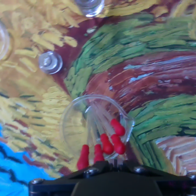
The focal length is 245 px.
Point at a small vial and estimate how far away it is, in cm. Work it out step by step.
Position in the image: (50, 62)
Endpoints: (38, 62), (62, 62)
Size in the image = 62 − 38 = 24 px
Actual size ≈ 4.0 cm
Depth = focal length × actual size / size in the image = 245 × 4.0 / 24 = 40.8 cm
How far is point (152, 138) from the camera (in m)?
0.408
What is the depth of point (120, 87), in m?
0.408
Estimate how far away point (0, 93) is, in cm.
41.1
